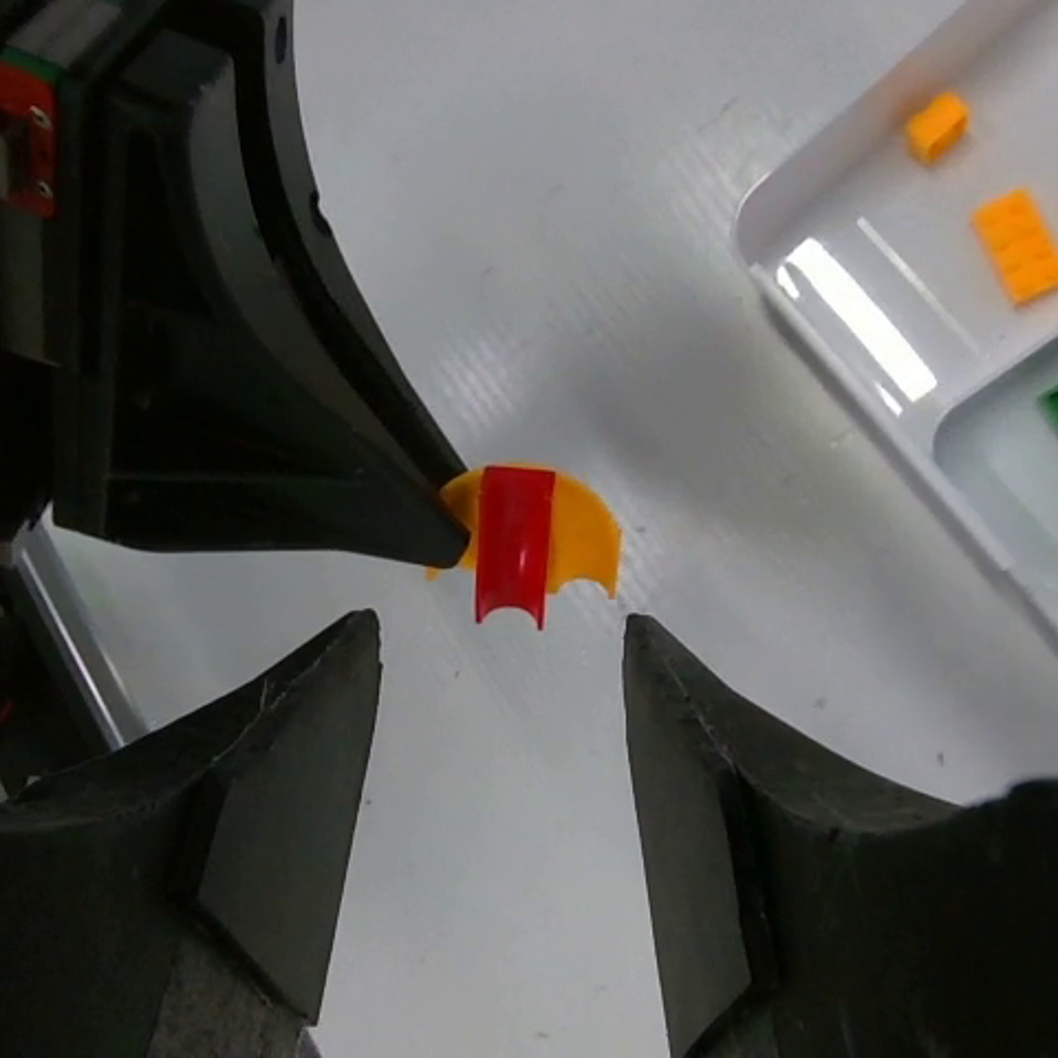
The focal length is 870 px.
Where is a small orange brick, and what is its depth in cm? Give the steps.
Location: (1012, 232)
Opposite edges: (997, 199), (1044, 294)
Apparent size = √((1044 - 997)² + (294 - 199)²) = 106 px
True size ≈ 3.3 cm
Depth = focal length × true size / apparent size = 870 × 3.3 / 106 = 27.1 cm
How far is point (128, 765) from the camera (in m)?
0.08
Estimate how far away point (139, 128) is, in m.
0.11
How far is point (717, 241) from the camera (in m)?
0.31
